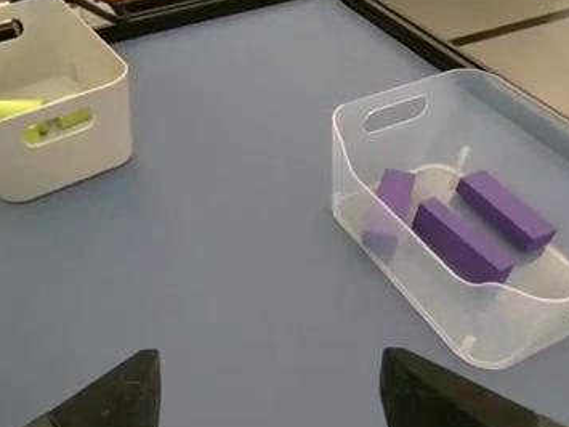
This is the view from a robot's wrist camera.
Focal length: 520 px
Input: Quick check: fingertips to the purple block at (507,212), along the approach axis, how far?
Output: Something like 270 millimeters.
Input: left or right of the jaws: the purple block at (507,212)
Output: Easy: right.
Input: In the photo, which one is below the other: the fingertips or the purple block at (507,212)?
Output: The fingertips appear below the purple block at (507,212) in the photo.
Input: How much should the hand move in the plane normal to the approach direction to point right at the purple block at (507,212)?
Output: Move 197 millimeters to the right and 29 millimeters down.
